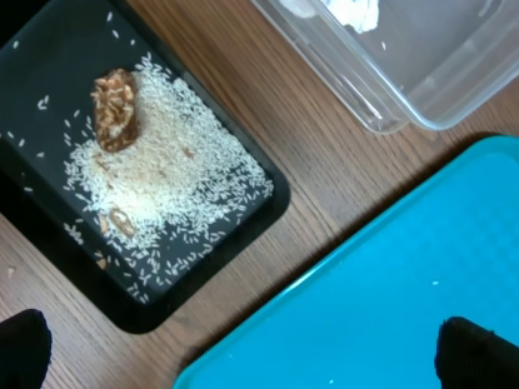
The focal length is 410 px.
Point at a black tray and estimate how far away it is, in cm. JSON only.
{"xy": [36, 44], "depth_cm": 34.0}
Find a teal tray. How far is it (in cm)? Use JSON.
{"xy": [484, 250], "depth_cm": 38.0}
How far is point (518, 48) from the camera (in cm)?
29.4
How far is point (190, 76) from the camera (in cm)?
34.6
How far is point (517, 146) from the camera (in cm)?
36.1
